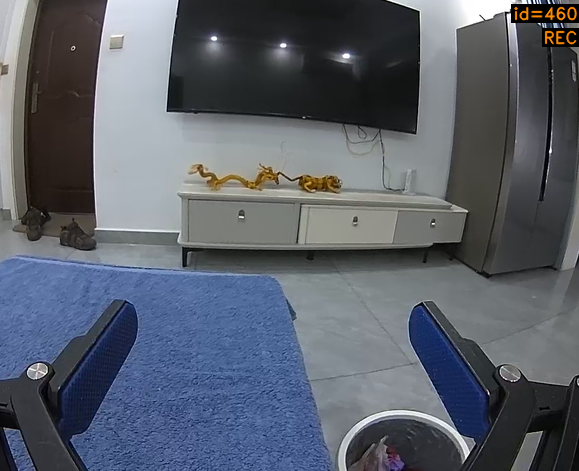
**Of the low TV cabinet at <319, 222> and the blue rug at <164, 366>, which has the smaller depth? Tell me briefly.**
Going with the blue rug.

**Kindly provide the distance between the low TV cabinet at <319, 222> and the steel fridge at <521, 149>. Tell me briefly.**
Close to 1.34 m.

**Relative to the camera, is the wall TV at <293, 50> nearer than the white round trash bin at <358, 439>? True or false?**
False.

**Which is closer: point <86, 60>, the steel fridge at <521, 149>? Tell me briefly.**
The steel fridge at <521, 149> is the nearer one.

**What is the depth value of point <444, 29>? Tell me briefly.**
Estimated at 1.79 m.

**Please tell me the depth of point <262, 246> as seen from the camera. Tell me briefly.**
Roughly 1.71 m.

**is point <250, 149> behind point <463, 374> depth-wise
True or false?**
True.

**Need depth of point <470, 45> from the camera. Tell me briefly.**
Close to 1.69 m.

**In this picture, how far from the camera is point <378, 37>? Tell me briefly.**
I'd say 1.66 m.

